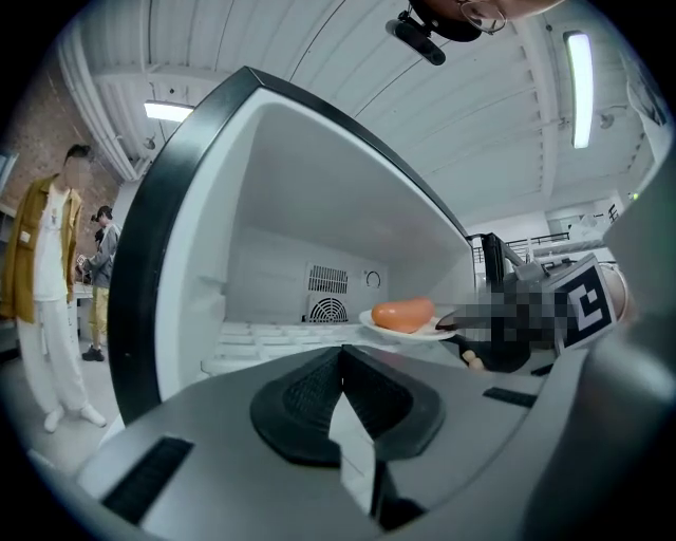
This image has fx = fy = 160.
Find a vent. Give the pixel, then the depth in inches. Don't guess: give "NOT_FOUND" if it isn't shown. (329, 301), 11.6 in
